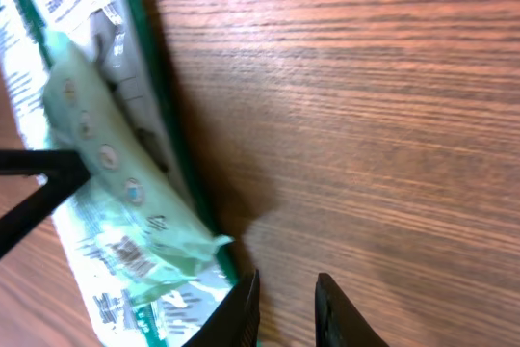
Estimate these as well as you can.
Q: Looking down the gripper's axis, how far ahead of the tips is the pale green packet @ (x=160, y=252)? (in centimetres)
A: ~5.5 centimetres
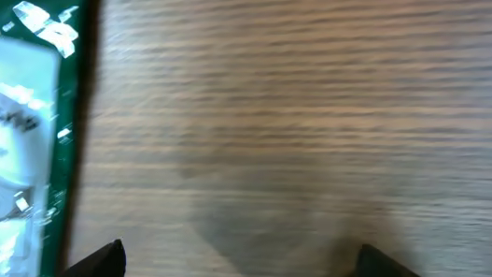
Q: Looking down the gripper's axis, how far ahead of the tips is the glossy package @ (x=13, y=35)? (in centimetres)
A: ~3.8 centimetres
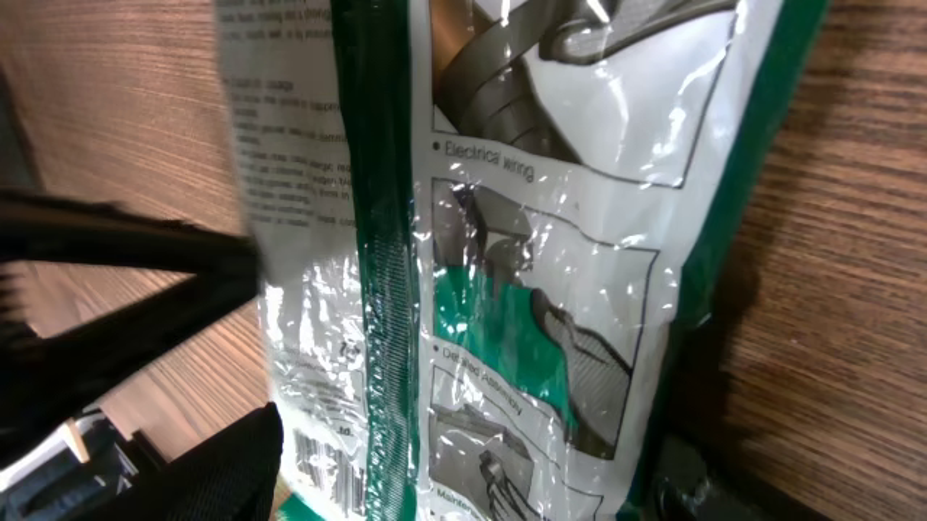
Q: Looking down the gripper's axis, how far ahead of the tips is the packet @ (x=494, y=251)? (in centimetres)
A: ~0.6 centimetres
